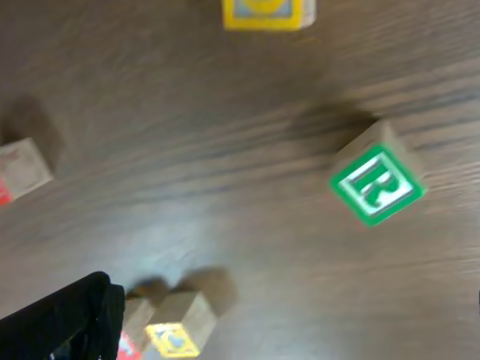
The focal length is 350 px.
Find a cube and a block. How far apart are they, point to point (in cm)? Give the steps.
Cube: pixel (179, 328), depth ≈ 21.9 cm
Block: pixel (376, 184), depth ≈ 14.6 cm
Offset in the image plane ≈ 14.3 cm
Depth offset = 21.9 − 14.6 = 7.3 cm
Distance = √(offset in the image plane² + depth offset²) = √(14.3² + 7.3²) = 16.1 cm
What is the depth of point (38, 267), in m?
0.277
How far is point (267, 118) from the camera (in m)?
0.178
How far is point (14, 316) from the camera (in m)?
0.064
